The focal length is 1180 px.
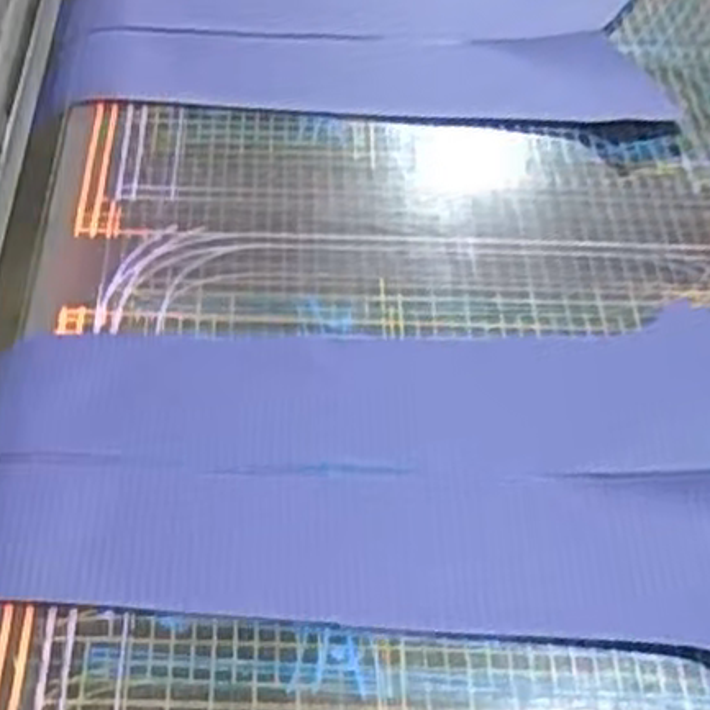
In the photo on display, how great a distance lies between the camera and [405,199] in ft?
2.57

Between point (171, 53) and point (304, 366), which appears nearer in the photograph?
point (304, 366)

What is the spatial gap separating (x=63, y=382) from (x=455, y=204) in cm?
28.2

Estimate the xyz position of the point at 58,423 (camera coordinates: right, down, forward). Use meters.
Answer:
(-0.168, 0.039, 0.653)

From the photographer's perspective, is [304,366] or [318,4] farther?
[318,4]

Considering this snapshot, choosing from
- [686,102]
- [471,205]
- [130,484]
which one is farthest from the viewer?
[686,102]

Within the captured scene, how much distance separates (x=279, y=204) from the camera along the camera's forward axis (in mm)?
764

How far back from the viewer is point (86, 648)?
1.815ft

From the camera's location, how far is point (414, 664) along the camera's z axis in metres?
0.56

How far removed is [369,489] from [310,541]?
0.137 ft

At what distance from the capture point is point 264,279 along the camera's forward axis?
0.72 meters

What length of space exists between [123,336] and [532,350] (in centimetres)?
23.9

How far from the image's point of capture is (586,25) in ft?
3.02

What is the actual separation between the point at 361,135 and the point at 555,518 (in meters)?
0.33

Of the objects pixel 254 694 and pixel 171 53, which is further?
pixel 171 53

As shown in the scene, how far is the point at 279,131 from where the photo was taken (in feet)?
2.71

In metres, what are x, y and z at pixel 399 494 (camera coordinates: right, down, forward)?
(0.023, 0.073, 0.623)

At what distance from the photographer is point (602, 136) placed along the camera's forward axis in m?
0.83

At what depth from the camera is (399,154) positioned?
0.81m

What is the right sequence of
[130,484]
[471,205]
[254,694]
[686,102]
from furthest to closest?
[686,102] > [471,205] > [130,484] > [254,694]

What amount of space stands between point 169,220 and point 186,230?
0.63 inches

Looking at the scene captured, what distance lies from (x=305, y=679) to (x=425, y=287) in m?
0.27

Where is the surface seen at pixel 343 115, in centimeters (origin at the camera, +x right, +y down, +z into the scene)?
(-0.9, -17.0, 83.8)
